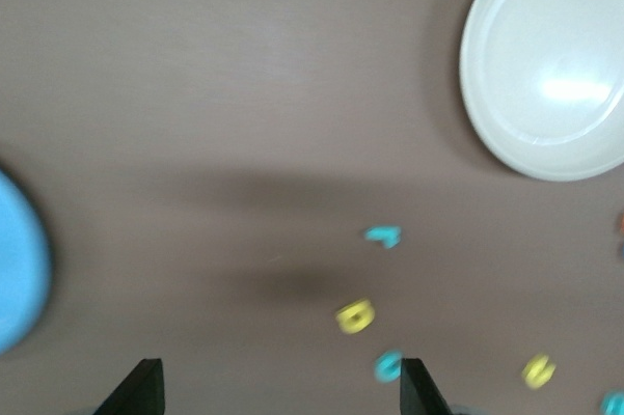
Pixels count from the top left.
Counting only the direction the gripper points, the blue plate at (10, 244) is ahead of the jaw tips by 0.155 m.
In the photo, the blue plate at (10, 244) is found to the left of the gripper.
